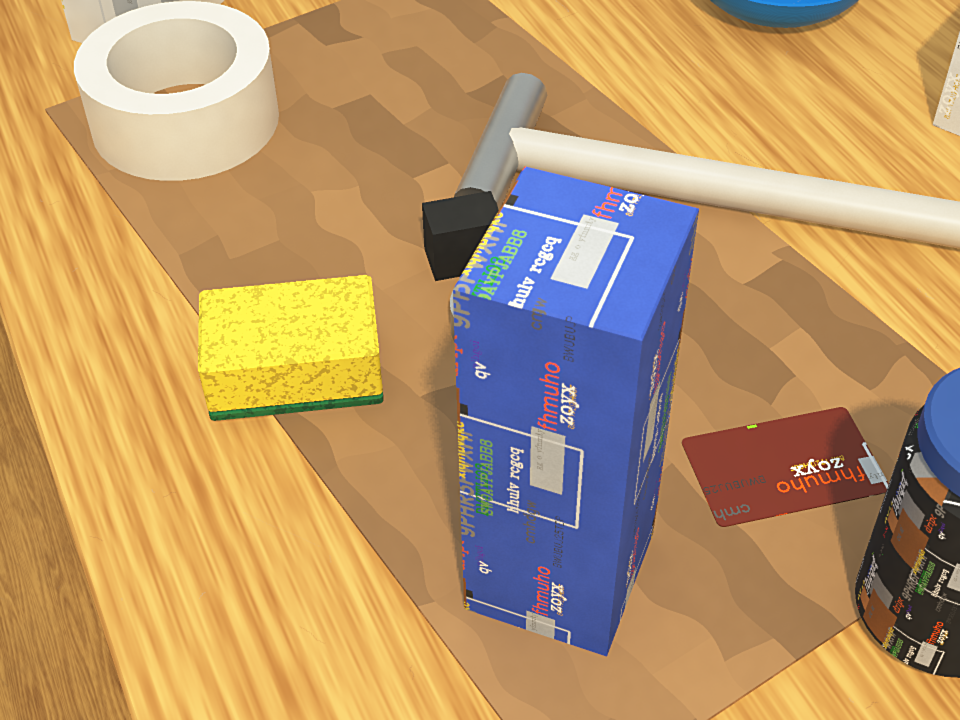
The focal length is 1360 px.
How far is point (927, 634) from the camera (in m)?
0.549
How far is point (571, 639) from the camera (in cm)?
58.0
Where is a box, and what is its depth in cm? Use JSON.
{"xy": [566, 400], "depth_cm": 47.0}
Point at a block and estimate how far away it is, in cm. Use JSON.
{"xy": [455, 231], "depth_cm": 71.4}
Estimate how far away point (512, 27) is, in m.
0.899
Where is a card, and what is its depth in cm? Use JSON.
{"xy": [784, 466], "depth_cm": 64.7}
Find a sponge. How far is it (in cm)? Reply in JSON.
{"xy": [289, 348], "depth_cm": 65.1}
